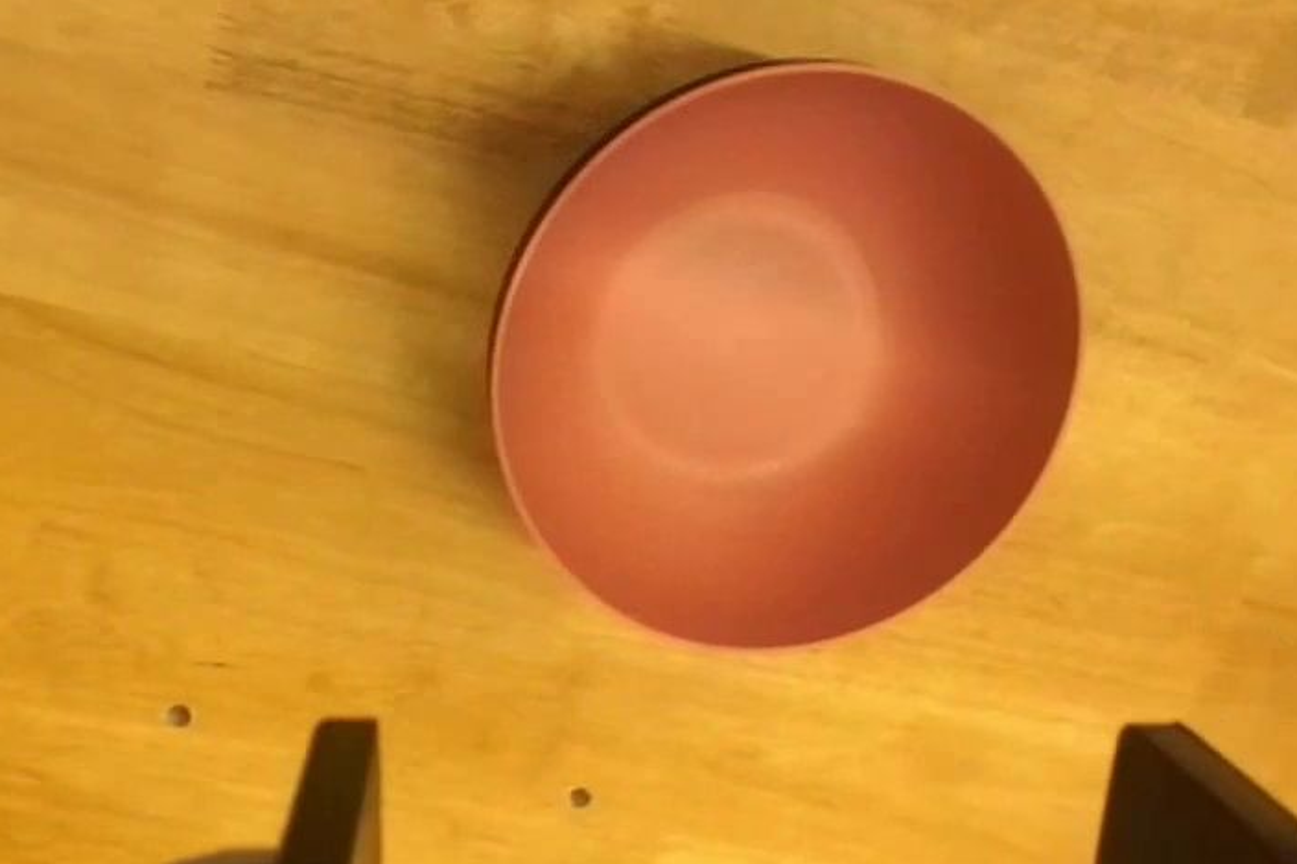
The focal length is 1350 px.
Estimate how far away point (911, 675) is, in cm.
52.1
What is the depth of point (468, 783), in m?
0.535
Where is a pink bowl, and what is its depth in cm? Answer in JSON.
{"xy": [789, 339], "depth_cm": 45.7}
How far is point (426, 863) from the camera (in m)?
0.551
